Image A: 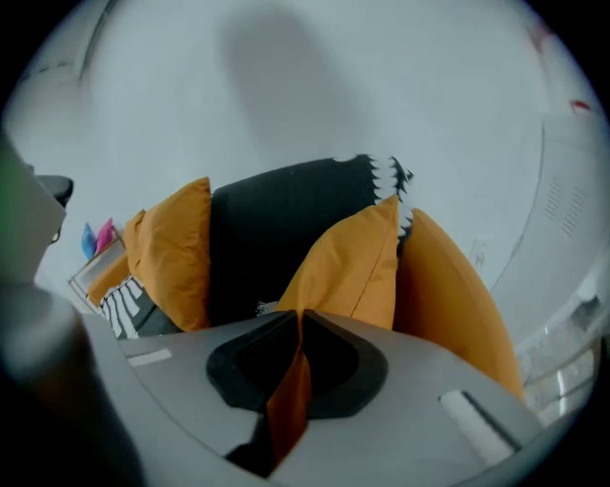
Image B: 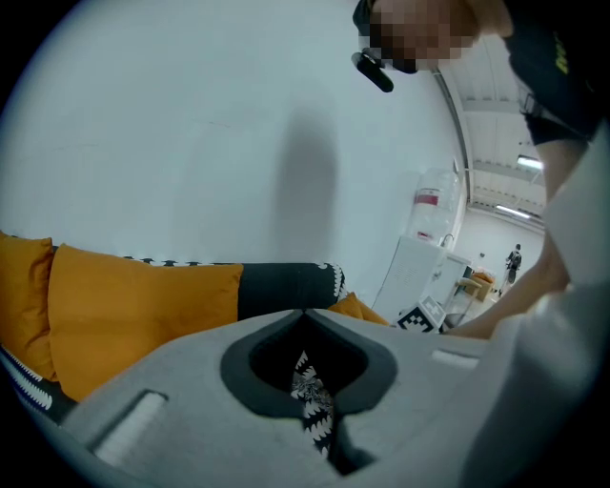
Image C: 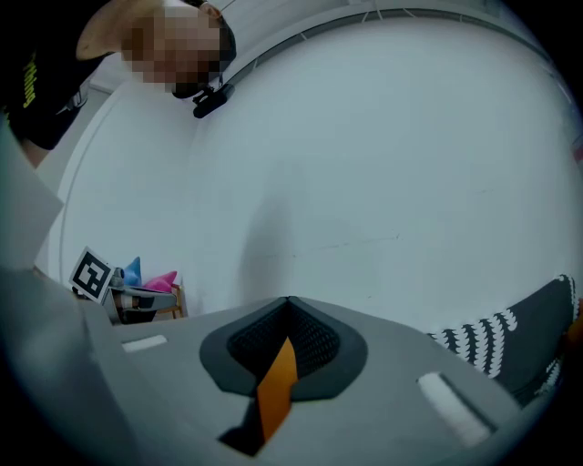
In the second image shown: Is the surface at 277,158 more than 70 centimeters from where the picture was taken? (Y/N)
N
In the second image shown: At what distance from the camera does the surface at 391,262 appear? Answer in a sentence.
I'd say 89.6 centimeters.
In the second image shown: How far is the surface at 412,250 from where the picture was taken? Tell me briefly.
Estimated at 78.5 centimeters.
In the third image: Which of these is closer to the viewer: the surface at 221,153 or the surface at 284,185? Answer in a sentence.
The surface at 284,185 sits closer.
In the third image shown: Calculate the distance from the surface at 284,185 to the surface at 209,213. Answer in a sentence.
It comes to 57.3 centimeters.
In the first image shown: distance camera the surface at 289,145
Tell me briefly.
Somewhere near 28.3 centimeters.
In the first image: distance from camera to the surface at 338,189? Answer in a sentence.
It's roughly 25.9 centimeters from the lens.
